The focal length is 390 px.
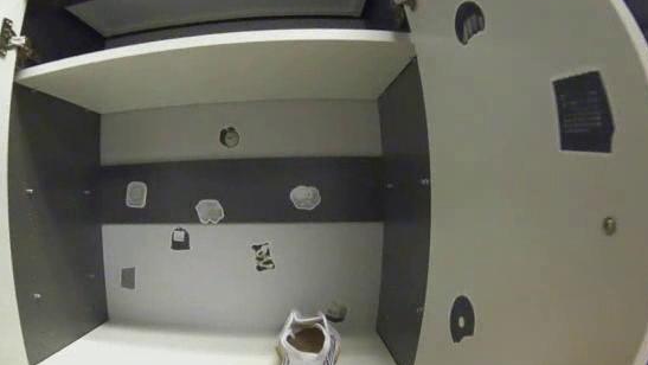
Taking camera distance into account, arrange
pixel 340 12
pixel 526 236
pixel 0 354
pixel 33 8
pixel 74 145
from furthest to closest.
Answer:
pixel 340 12
pixel 74 145
pixel 33 8
pixel 0 354
pixel 526 236

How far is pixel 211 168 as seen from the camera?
2.092 ft

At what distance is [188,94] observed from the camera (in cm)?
53.3

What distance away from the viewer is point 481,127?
10.78 inches

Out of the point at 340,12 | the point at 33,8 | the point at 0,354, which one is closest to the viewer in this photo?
the point at 0,354

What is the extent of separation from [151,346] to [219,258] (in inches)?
8.26

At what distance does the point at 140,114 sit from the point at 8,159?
324 millimetres

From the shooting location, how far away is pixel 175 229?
0.623 meters

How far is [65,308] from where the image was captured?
1.445 ft

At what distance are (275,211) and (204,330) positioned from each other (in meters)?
0.265

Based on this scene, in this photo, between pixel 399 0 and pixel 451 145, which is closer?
pixel 451 145

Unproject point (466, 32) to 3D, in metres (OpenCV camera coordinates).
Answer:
(0.122, -0.135, 0.271)

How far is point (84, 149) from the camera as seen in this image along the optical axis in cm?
54.0

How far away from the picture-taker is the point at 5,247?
0.306 metres

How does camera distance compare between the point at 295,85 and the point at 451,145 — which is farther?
the point at 295,85

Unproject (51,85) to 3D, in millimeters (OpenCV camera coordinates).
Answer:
(-338, -159, 388)

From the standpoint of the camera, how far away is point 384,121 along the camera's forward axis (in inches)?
24.17

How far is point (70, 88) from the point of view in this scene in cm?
41.6

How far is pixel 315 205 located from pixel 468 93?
1.332ft

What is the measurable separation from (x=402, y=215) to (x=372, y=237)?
0.479 ft

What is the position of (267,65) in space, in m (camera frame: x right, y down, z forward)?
(-0.061, -0.162, 0.443)

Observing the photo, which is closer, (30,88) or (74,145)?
(30,88)

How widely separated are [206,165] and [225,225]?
125 mm
